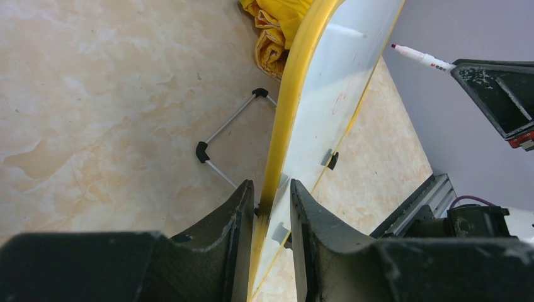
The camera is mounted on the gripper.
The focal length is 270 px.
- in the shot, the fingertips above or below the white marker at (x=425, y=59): below
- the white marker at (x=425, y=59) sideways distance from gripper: right by 15 cm
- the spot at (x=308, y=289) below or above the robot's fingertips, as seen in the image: below
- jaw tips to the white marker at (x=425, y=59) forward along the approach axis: 16 cm
